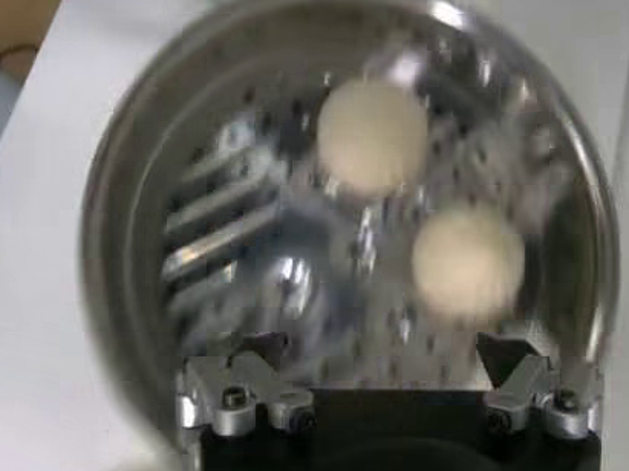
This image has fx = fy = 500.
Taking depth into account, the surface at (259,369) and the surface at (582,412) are 10cm apart.
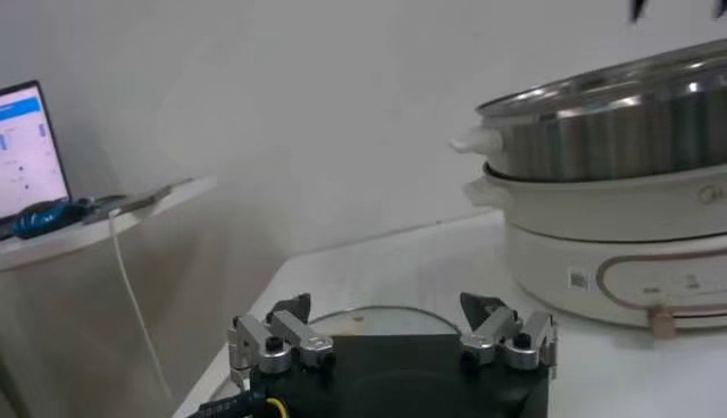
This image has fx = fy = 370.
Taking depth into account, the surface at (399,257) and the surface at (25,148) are 72cm apart.
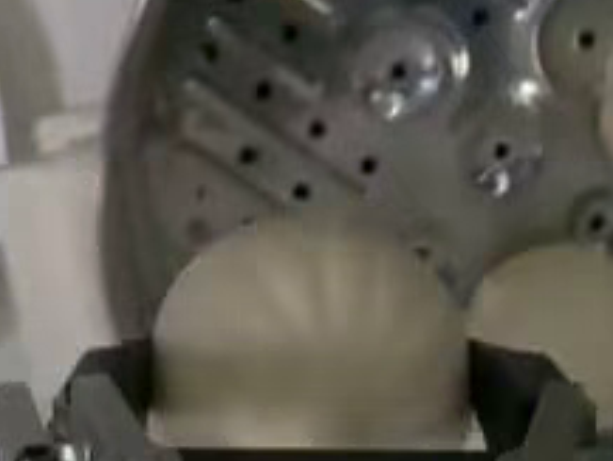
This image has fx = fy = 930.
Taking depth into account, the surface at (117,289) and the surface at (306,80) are 10cm apart.
